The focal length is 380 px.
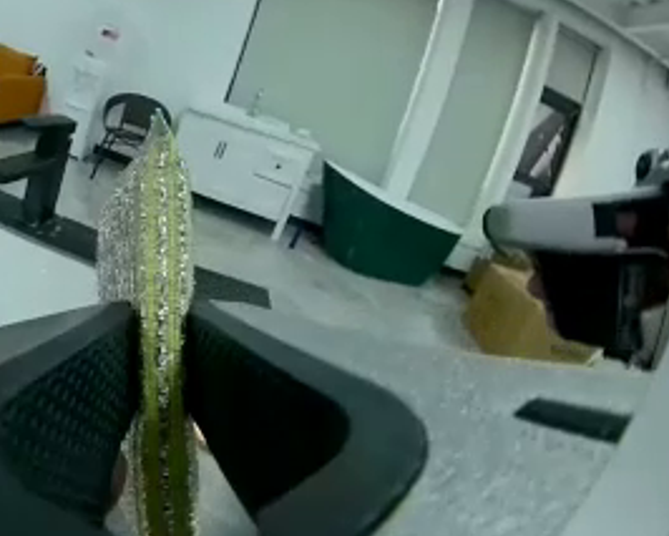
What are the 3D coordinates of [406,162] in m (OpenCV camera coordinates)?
(0.693, -0.932, 3.654)

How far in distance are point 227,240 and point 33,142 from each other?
188.5 centimetres

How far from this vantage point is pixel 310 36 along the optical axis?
301.0 centimetres

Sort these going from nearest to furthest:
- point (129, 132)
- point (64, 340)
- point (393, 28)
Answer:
point (64, 340), point (129, 132), point (393, 28)

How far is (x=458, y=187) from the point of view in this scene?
3.97 meters

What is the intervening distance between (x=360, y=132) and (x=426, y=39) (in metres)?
1.09

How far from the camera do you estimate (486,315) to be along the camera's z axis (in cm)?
287.8

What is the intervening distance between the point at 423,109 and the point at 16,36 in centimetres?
394.2

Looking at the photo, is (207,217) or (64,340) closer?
(64,340)

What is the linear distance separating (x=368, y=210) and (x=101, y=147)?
2.24 m

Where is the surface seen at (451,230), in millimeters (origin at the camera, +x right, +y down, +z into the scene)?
(902, -258, 3176)

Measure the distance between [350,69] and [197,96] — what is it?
1429 millimetres

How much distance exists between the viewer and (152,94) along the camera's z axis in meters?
2.76

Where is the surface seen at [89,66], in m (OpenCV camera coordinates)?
(-1.870, -1.530, 2.265)

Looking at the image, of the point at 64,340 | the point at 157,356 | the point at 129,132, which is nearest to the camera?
the point at 64,340

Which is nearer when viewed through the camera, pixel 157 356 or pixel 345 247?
pixel 157 356

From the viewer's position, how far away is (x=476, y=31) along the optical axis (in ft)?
11.06

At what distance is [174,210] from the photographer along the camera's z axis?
0.11 metres

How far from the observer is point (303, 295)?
249.3 cm

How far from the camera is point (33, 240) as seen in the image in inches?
18.01

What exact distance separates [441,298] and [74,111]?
132.15 inches

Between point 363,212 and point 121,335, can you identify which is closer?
point 121,335

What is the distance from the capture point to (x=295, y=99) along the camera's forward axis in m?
3.21
